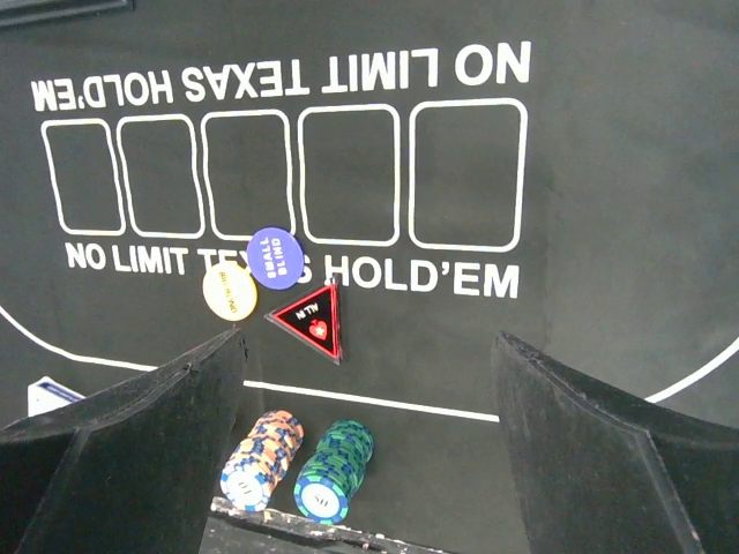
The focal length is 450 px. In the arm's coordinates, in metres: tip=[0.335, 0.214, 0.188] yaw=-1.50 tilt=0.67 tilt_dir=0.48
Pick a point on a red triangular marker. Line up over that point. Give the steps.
Red triangular marker: at (308, 317)
Going straight down, the gripper lands at: (444, 250)
Error right in the picture: about -0.099 m
Error up in the picture: about -0.057 m
Picture right, in the arm's axes = (cos(yaw), sin(yaw)) = (cos(-1.50), sin(-1.50)) = (0.071, -0.997)
Picture up, in the arm's axes = (-sin(yaw), cos(yaw)) = (0.997, 0.071)
Move = error right * picture right + error up * picture up = -0.099 * (0.071, -0.997) + (-0.057) * (0.997, 0.071) = (-0.064, 0.095) m
Goal = tip + move = (0.335, 0.214) + (-0.064, 0.095) = (0.271, 0.309) m
Length of the move = sqrt((-0.064)^2 + 0.095^2) = 0.115 m
Already lined up (within 0.02 m)? 0.115 >= 0.02, so no
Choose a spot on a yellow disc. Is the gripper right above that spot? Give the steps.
Yellow disc: at (229, 289)
Going straight down, the gripper lands at: (444, 250)
Error right in the picture: about -0.170 m
Error up in the picture: about -0.041 m
Picture right, in the arm's axes = (cos(yaw), sin(yaw)) = (cos(-1.50), sin(-1.50)) = (0.071, -0.997)
Picture up, in the arm's axes = (-sin(yaw), cos(yaw)) = (0.997, 0.071)
Move = error right * picture right + error up * picture up = -0.170 * (0.071, -0.997) + (-0.041) * (0.997, 0.071) = (-0.053, 0.167) m
Goal = tip + move = (0.335, 0.214) + (-0.053, 0.167) = (0.282, 0.381) m
Length of the move = sqrt((-0.053)^2 + 0.167^2) = 0.175 m
Lined up (within 0.02 m)? 0.175 >= 0.02, so no
